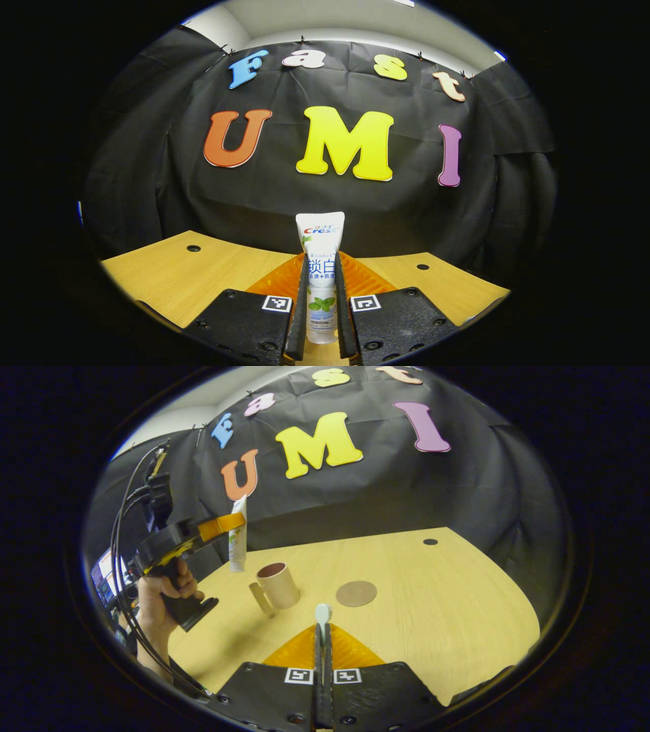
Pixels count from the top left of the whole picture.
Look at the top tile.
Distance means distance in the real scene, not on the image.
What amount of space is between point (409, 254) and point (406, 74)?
3.149 feet

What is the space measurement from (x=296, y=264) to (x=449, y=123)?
845 millimetres

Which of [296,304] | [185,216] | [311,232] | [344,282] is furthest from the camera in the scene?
[185,216]

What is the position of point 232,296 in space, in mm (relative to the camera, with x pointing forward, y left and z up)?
(56, 48, -66)

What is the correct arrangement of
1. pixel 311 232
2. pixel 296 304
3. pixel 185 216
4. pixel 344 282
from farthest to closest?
pixel 185 216
pixel 311 232
pixel 344 282
pixel 296 304

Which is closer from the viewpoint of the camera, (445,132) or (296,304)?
(296,304)

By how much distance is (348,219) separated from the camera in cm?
52.3

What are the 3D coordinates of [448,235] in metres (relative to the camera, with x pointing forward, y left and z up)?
(0.513, -0.538, -0.243)

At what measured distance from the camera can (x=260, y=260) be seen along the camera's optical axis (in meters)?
0.434

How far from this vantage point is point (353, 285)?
80 mm

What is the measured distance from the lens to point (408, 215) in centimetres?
52.8

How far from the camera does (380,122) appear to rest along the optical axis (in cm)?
54.4

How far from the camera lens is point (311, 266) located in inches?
4.50

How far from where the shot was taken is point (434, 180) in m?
0.520

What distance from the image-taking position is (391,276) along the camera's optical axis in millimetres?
393

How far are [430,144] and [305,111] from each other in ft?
1.675

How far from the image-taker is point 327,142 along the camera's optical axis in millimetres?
547

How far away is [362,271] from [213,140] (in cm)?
70.5

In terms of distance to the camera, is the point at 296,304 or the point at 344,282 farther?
the point at 344,282

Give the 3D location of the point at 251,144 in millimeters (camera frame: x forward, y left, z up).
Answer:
(545, 264, 177)

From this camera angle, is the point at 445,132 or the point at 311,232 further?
the point at 445,132

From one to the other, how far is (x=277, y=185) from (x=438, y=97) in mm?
916

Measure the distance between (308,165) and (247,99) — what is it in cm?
44.2
